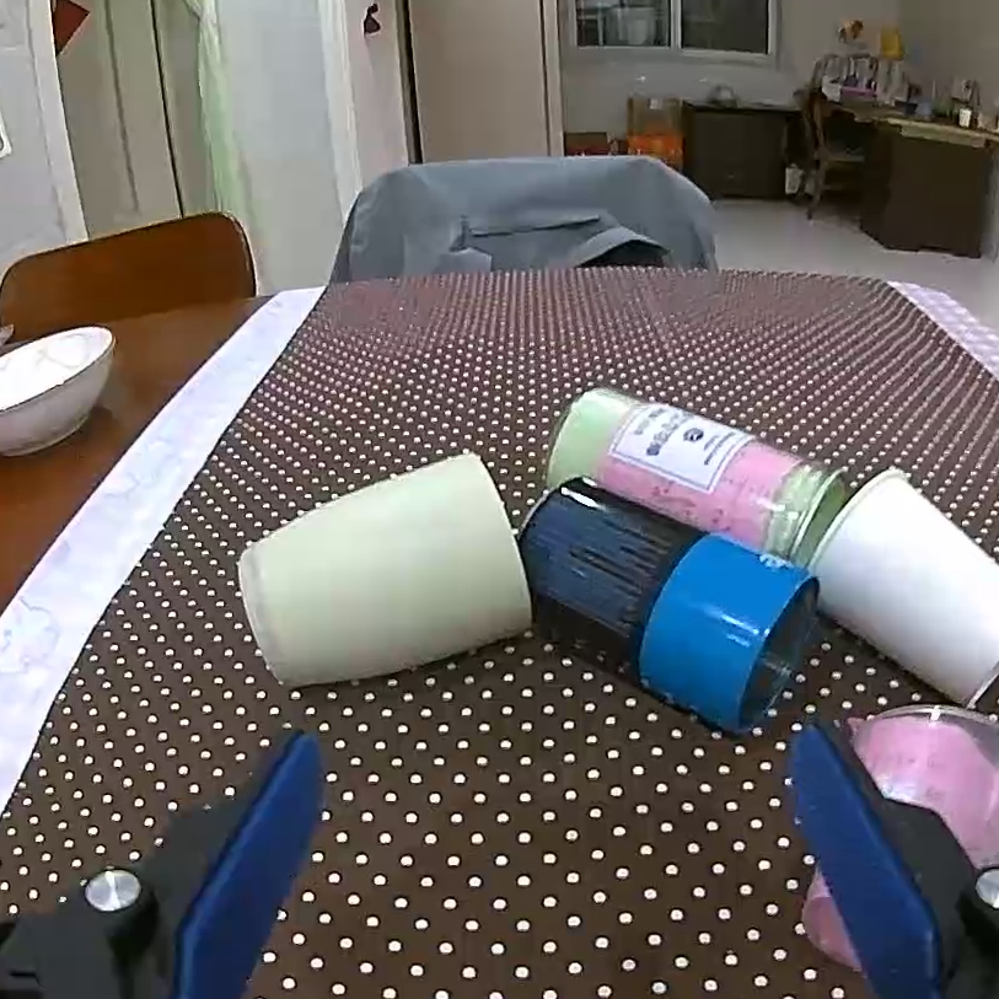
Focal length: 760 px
**In the photo, compared with the white bowl @ [17, 385], is the white paper cup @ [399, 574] down or up?**
Down.

**If you use the white bowl @ [17, 385] as a reference, is the white paper cup on the left or the right in the photo?**
Right.

**From the camera's point of view, does the white paper cup need to move closer or farther to get to the white bowl @ [17, 385]?**
Farther.

**Does the white paper cup come in narrower than 3 cm? (Y/N)**
N.

